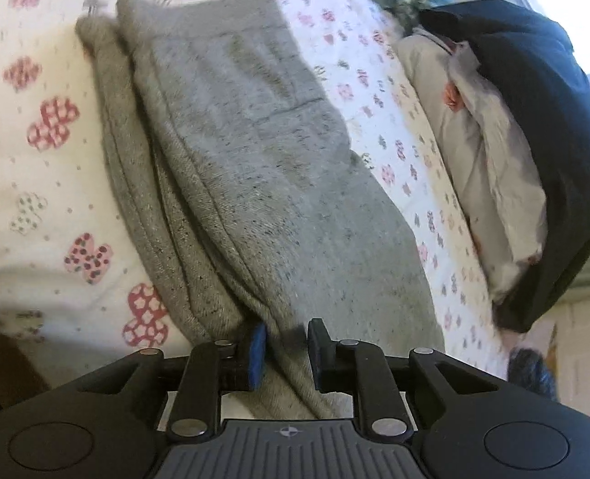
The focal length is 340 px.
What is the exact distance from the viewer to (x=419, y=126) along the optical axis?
52.3 centimetres

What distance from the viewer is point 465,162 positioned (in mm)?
554

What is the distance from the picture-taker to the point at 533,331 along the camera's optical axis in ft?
2.27

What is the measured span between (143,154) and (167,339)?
0.09 metres

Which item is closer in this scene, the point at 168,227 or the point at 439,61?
the point at 168,227

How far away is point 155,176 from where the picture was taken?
0.481ft

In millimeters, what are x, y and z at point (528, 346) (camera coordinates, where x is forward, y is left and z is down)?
(694, -617, 277)

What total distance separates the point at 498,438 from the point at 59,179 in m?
0.18

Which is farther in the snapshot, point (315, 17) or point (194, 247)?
point (315, 17)

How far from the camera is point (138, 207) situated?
0.458 ft

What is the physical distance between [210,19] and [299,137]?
10.0cm

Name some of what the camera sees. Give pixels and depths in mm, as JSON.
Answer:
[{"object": "pale pillow", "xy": [474, 165], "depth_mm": 546}, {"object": "floral bedspread", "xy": [10, 138], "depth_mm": 110}, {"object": "black garment", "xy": [555, 128], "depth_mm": 447}]

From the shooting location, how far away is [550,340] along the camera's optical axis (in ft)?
3.30

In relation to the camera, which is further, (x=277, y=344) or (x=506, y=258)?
(x=506, y=258)

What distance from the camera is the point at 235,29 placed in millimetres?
187

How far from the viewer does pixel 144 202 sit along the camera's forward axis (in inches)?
5.51

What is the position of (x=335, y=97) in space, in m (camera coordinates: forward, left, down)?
(0.340, -0.044, -0.154)

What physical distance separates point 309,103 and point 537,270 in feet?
1.95
